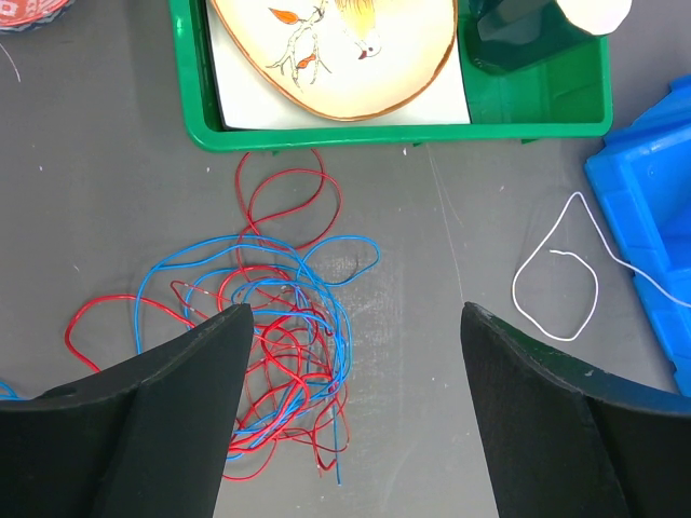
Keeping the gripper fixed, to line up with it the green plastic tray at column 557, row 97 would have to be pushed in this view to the left.
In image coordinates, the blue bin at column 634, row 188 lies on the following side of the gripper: right.
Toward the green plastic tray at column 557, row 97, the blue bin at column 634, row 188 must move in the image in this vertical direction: up.
